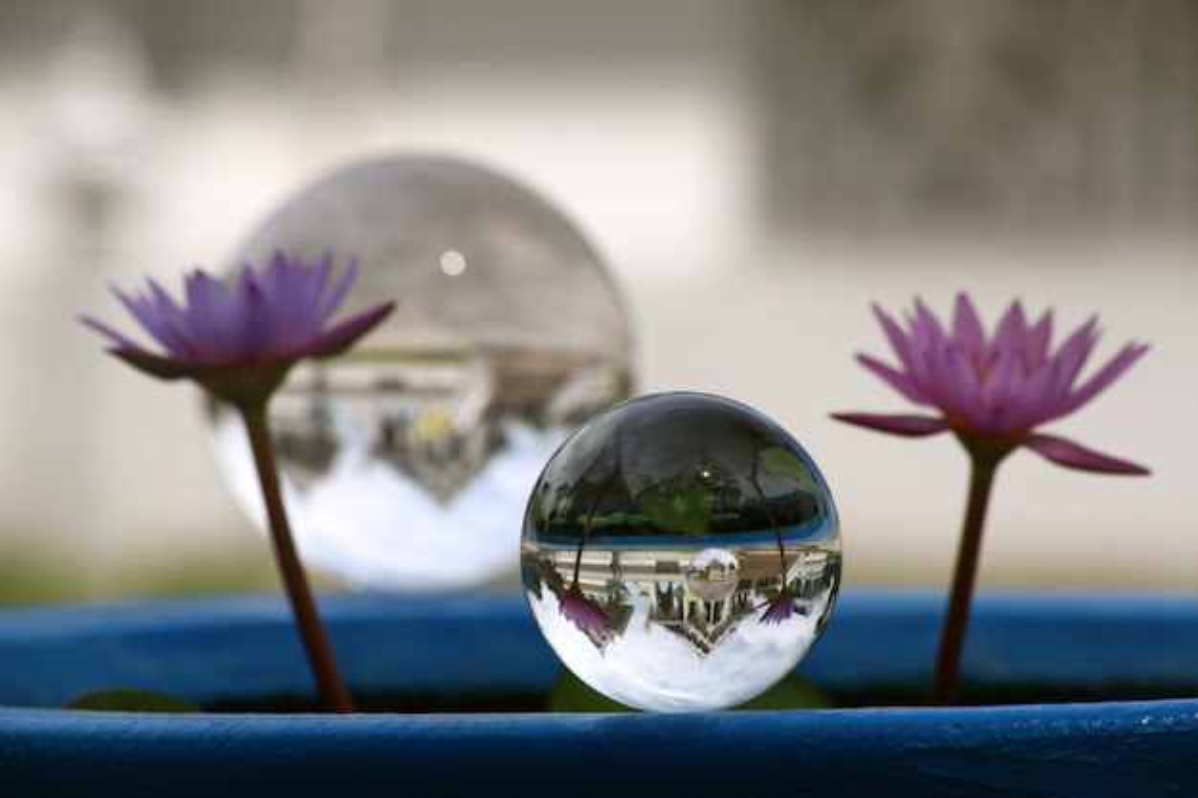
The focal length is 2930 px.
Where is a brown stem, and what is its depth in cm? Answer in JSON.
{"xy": [295, 567], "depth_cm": 85.6}
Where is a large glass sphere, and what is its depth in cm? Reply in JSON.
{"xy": [433, 372], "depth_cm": 101.9}
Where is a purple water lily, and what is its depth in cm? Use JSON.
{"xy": [245, 379], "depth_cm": 82.9}
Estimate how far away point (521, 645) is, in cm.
107.9
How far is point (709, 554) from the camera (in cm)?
72.0
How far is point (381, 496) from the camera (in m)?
1.008
